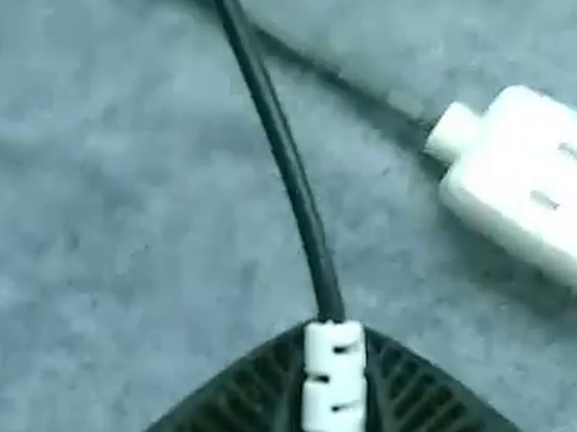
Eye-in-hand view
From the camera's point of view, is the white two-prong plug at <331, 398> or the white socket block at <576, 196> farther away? The white socket block
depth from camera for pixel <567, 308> 16.1cm
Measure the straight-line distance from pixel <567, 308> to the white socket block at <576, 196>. 3.0cm
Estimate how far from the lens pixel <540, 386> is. 15.9cm
